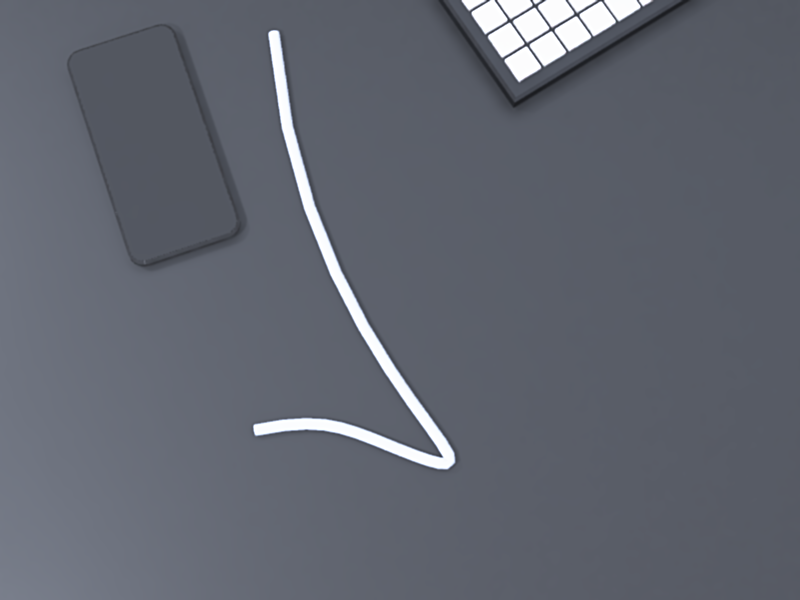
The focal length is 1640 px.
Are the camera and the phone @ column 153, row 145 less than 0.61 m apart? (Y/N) N
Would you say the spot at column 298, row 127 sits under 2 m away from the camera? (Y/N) Y
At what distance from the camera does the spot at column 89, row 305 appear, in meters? The camera sees the spot at column 89, row 305 at a depth of 1.009 m.
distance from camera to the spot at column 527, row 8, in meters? The z-distance from the camera to the spot at column 527, row 8 is 1.043 m.
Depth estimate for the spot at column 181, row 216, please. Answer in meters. The distance between the camera and the spot at column 181, row 216 comes out to 1.015 m.
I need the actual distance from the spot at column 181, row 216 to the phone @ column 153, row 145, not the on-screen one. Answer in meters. The distance from the spot at column 181, row 216 to the phone @ column 153, row 145 is 0.050 m.
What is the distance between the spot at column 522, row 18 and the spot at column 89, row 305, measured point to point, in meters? The spot at column 522, row 18 and the spot at column 89, row 305 are 0.325 m apart.
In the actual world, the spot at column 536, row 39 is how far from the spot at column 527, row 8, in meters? The real-world distance between the spot at column 536, row 39 and the spot at column 527, row 8 is approximately 0.021 m.
